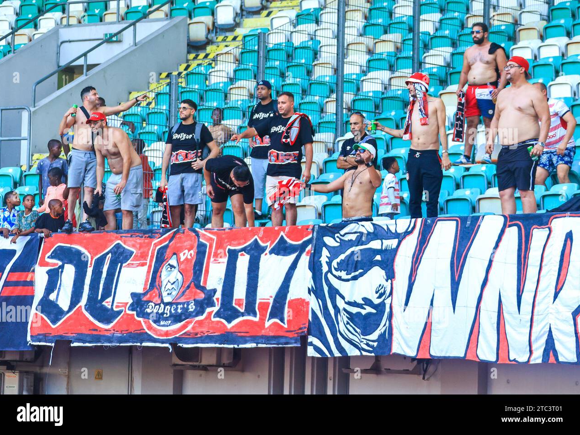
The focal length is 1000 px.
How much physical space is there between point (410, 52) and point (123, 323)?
792 centimetres

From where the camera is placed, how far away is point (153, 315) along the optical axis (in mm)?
11539

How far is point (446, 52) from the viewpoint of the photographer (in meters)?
16.5

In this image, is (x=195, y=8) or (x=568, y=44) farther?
(x=195, y=8)

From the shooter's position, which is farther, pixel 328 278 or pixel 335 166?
pixel 335 166

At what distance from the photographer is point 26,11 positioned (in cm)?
2353

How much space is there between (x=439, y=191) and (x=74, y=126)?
5.60 meters

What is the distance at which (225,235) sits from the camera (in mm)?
11390

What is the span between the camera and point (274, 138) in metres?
12.0

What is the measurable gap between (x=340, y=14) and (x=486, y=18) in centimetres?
264

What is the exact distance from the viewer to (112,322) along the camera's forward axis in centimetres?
1180

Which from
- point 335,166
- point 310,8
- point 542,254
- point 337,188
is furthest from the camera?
point 310,8

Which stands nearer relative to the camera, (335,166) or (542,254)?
(542,254)

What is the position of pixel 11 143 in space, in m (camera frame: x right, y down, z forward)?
(-5.34, -1.42, 19.23)

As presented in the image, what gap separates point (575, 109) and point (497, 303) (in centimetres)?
473

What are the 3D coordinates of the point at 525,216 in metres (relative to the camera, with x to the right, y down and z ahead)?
(2.21, -0.01, 9.41)

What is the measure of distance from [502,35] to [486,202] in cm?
561

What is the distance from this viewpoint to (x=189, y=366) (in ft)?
40.6

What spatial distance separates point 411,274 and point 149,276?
3306 millimetres

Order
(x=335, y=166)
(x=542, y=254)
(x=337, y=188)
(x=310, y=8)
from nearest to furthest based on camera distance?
(x=542, y=254) < (x=337, y=188) < (x=335, y=166) < (x=310, y=8)

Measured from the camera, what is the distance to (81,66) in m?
21.3

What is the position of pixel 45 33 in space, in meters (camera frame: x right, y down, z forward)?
(-5.10, -3.84, 20.95)

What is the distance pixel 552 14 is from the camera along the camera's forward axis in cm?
1644
